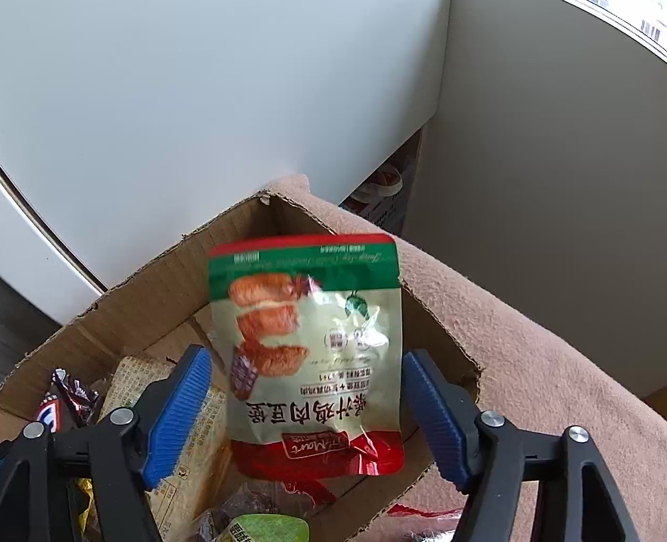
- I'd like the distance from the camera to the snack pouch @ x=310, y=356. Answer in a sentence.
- The camera is separated from the snack pouch @ x=310, y=356 by 10.6 cm.
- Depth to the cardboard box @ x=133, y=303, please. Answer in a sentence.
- Relative to the camera, the cardboard box @ x=133, y=303 sits at a depth of 18.1 cm.
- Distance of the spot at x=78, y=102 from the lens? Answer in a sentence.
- Seen from the camera, the spot at x=78, y=102 lies at a depth of 12.4 cm.
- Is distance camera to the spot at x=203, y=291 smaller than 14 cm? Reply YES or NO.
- NO
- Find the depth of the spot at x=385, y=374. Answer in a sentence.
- The z-distance from the camera to the spot at x=385, y=374 is 11.1 cm.
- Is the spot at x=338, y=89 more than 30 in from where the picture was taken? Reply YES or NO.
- NO
